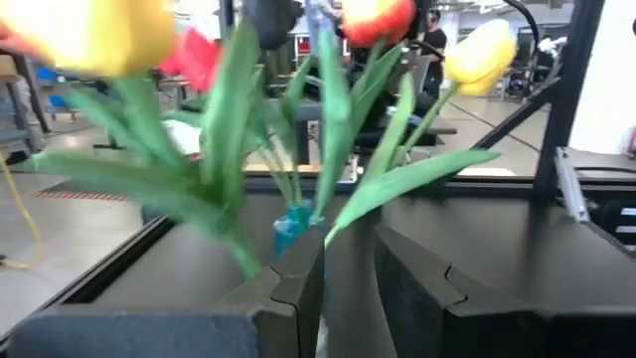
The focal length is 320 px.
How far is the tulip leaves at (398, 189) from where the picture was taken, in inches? Depth: 7.9 in.
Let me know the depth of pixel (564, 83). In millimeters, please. Close to 594 mm.
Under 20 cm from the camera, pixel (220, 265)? no
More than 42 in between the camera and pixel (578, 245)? no
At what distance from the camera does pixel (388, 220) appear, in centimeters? I'd say 58.3 cm.
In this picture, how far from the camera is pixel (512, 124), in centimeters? The depth is 63.3 cm.
